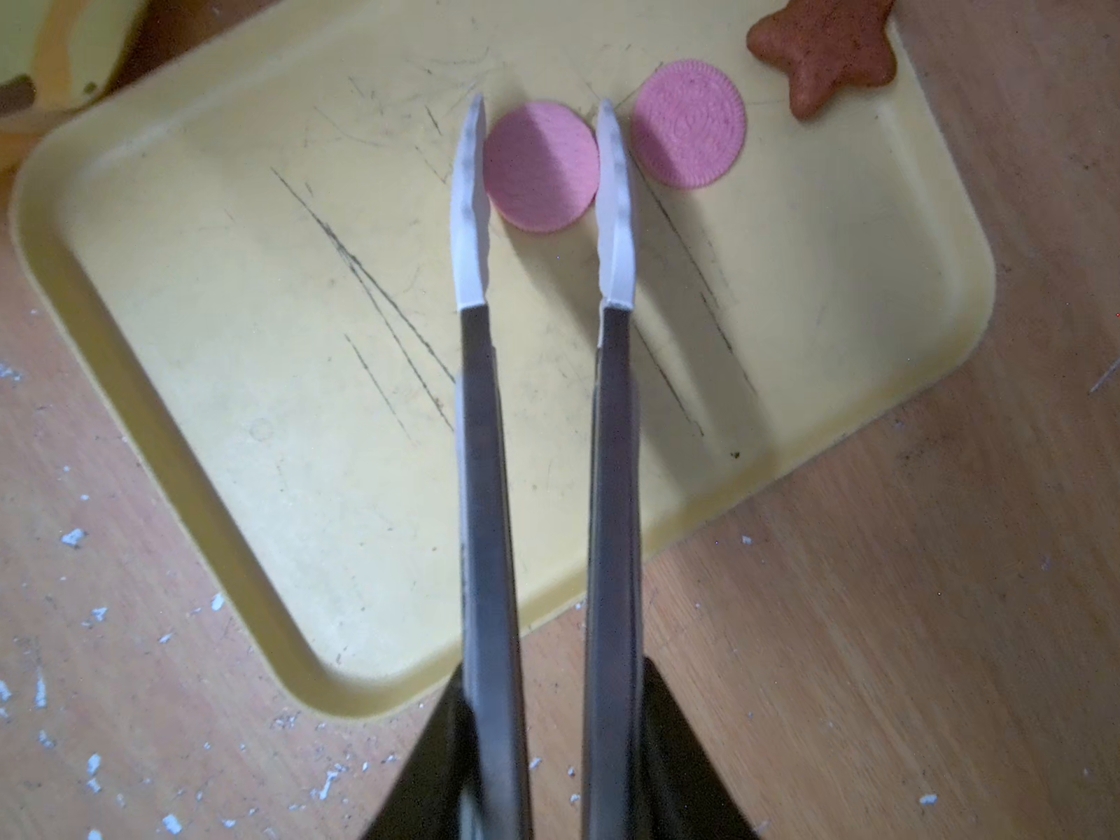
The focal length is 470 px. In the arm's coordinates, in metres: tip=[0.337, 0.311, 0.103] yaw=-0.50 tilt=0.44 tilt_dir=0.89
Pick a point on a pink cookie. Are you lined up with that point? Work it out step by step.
Pink cookie: pixel (541, 166)
Where the gripper would land: (527, 547)
Error right in the image ~ 0.004 m
Error up in the image ~ 0.131 m
Image right, in the arm's axes = (cos(yaw), sin(yaw)) = (cos(-0.50), sin(-0.50)) = (0.878, -0.479)
Image up, in the arm's axes = (-sin(yaw), cos(yaw)) = (0.479, 0.878)
Move = error right * image right + error up * image up = 0.004 * (0.878, -0.479) + 0.131 * (0.479, 0.878) = (0.066, 0.113) m
New position = tip + move = (0.337, 0.311) + (0.066, 0.113) = (0.403, 0.424) m
Length of the move = sqrt(0.066**2 + 0.113**2) = 0.131 m
Lined up (within 0.02 m)? 0.131 >= 0.02, so no
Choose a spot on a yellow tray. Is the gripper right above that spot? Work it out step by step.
Yellow tray: pixel (299, 379)
Where the gripper would land: (527, 547)
Error right in the image ~ -0.085 m
Error up in the image ~ 0.060 m
Image right, in the arm's axes = (cos(yaw), sin(yaw)) = (cos(-0.50), sin(-0.50)) = (0.878, -0.479)
Image up, in the arm's axes = (-sin(yaw), cos(yaw)) = (0.479, 0.878)
Move = error right * image right + error up * image up = -0.085 * (0.878, -0.479) + 0.060 * (0.479, 0.878) = (-0.046, 0.093) m
New position = tip + move = (0.337, 0.311) + (-0.046, 0.093) = (0.291, 0.404) m
Length of the move = sqrt((-0.046)**2 + 0.093**2) = 0.104 m
Lined up (within 0.02 m)? 0.104 >= 0.02, so no
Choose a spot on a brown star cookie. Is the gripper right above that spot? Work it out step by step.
Brown star cookie: pixel (823, 51)
Where the gripper would land: (527, 547)
Error right in the image ~ 0.103 m
Error up in the image ~ 0.169 m
Image right, in the arm's axes = (cos(yaw), sin(yaw)) = (cos(-0.50), sin(-0.50)) = (0.878, -0.479)
Image up, in the arm's axes = (-sin(yaw), cos(yaw)) = (0.479, 0.878)
Move = error right * image right + error up * image up = 0.103 * (0.878, -0.479) + 0.169 * (0.479, 0.878) = (0.171, 0.099) m
New position = tip + move = (0.337, 0.311) + (0.171, 0.099) = (0.508, 0.410) m
Length of the move = sqrt(0.171**2 + 0.099**2) = 0.198 m
Lined up (within 0.02 m)? 0.198 >= 0.02, so no
